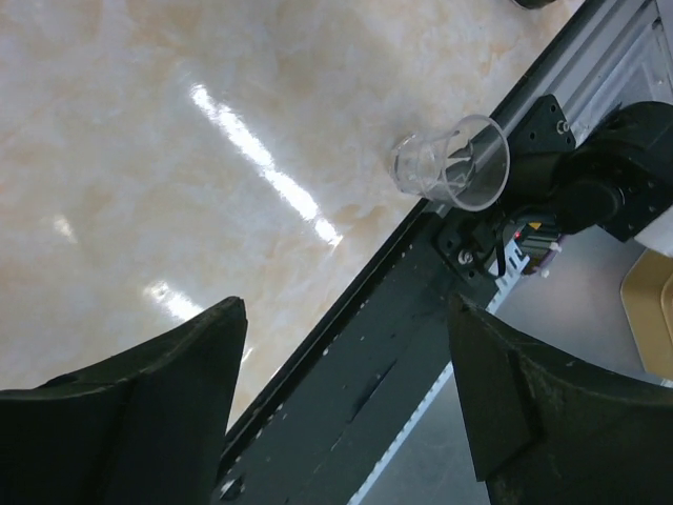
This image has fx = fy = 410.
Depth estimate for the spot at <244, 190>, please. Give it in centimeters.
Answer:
27.5 centimeters
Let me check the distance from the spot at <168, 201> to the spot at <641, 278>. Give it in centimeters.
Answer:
55.3 centimeters
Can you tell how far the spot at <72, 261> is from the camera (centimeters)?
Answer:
23.2 centimeters
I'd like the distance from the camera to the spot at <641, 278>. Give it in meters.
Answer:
0.511 meters
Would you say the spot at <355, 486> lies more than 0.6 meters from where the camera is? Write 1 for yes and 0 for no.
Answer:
0
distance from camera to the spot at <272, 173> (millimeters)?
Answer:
282 millimeters
